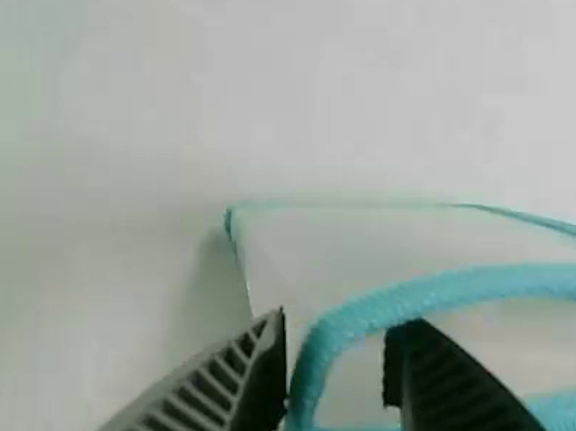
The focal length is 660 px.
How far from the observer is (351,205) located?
1.115 ft

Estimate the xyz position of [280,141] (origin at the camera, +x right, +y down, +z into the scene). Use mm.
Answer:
(-4, -39, 350)

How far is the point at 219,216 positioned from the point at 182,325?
0.188ft

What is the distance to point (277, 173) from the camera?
34.6cm

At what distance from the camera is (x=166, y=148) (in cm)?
35.0

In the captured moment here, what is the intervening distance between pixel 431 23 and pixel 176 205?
179 mm

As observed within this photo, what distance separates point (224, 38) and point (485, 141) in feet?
0.51

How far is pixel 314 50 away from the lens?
1.207ft

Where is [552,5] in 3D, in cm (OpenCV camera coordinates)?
(15.5, -12.3, 37.9)

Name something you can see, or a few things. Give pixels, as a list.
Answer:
- pouch (363, 248)
- turquoise zipper (537, 283)

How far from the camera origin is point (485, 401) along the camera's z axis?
0.10m

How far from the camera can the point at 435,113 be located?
1.166ft

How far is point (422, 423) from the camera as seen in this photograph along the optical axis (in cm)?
10.2

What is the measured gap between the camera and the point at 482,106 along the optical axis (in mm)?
358

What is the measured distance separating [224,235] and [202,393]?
0.23m
